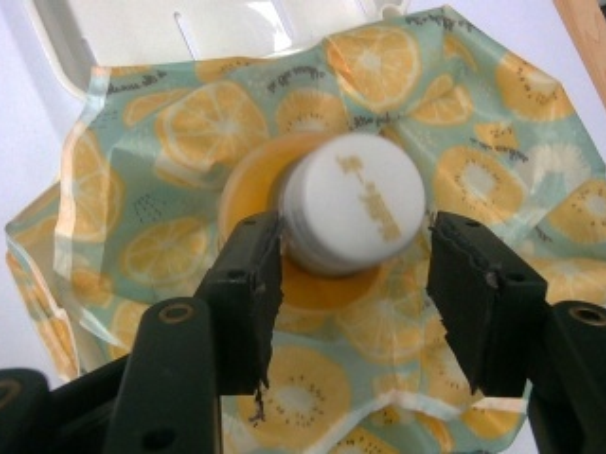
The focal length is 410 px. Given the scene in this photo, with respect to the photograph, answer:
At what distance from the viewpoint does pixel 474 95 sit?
23.7 centimetres

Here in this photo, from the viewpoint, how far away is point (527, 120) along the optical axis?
213 millimetres

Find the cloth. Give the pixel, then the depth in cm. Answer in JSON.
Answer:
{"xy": [199, 122], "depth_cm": 16.3}

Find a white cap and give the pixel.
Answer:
[355,199]

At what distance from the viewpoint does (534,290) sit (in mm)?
72

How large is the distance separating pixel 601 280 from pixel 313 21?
223mm

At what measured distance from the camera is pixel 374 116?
208 mm

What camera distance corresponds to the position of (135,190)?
0.180 meters

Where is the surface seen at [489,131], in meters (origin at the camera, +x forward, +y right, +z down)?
(0.228, 0.105, -0.054)

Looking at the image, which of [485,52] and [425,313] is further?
[485,52]

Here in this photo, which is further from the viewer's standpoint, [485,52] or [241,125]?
[485,52]

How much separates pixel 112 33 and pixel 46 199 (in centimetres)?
11.7

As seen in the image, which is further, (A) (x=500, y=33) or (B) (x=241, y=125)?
(A) (x=500, y=33)

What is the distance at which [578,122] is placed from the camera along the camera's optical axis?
0.666 ft

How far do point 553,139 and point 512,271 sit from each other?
16.4 cm

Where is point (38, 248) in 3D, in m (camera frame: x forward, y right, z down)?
(0.185, -0.117, 0.010)

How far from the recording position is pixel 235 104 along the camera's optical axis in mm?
170

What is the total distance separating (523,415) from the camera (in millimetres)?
218

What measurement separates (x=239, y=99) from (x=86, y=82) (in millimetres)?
113
